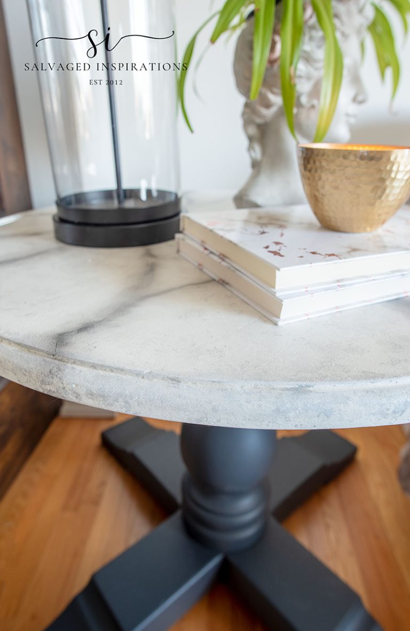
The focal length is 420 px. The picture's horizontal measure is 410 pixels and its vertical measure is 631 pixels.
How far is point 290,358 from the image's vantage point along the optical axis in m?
0.30

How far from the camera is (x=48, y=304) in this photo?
0.37 meters

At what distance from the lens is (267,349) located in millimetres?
307

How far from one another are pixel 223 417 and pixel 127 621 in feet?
1.48

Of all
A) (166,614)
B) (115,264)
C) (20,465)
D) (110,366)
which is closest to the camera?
(110,366)

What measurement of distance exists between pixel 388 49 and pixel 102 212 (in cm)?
50

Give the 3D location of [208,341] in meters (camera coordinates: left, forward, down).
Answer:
(0.00, 0.32, 0.02)

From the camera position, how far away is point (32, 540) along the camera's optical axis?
77 centimetres

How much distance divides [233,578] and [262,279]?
1.72 ft

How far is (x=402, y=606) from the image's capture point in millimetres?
669

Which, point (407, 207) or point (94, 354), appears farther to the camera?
point (407, 207)

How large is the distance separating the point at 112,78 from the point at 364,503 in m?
0.87

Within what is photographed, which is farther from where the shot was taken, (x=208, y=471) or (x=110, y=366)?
(x=208, y=471)

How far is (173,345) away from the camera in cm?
31

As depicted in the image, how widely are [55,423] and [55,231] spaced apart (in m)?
0.64

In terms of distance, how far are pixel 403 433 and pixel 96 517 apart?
74 centimetres

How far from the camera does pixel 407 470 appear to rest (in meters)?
0.86

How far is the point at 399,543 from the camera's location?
0.77 meters

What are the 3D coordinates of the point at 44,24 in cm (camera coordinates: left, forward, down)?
(22, 57, -40)

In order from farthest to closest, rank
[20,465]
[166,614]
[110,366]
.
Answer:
[20,465], [166,614], [110,366]

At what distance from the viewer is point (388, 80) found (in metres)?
0.93

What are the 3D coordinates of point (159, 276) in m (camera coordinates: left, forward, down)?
(0.05, 0.45, -0.04)

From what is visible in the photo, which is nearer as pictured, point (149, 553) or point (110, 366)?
point (110, 366)
